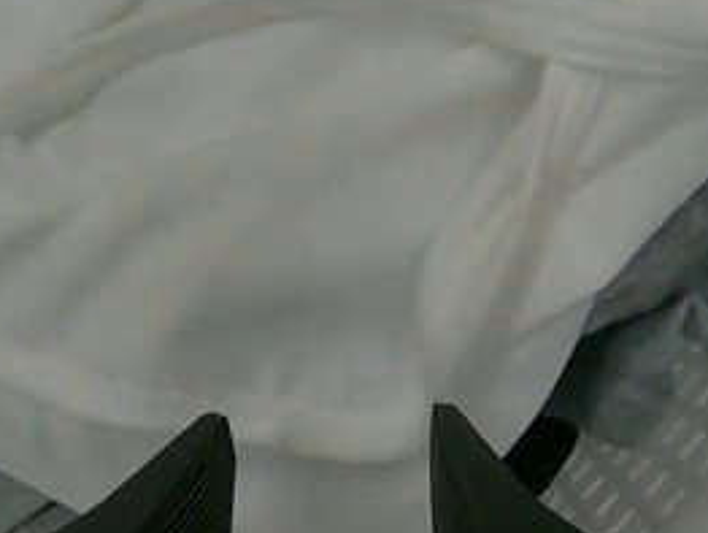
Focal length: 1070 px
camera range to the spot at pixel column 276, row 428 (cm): 17.4
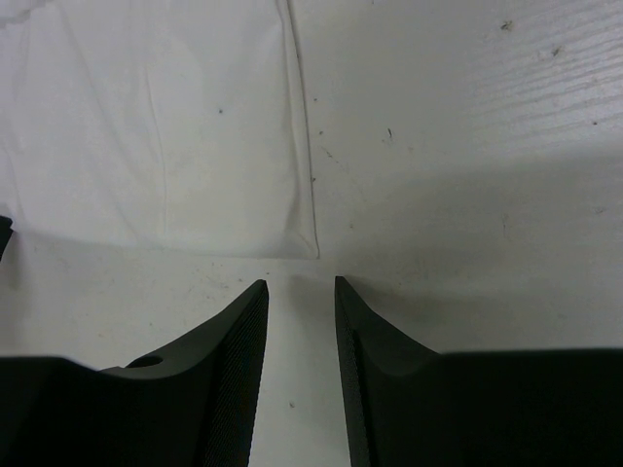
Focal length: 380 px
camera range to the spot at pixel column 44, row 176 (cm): 29.0
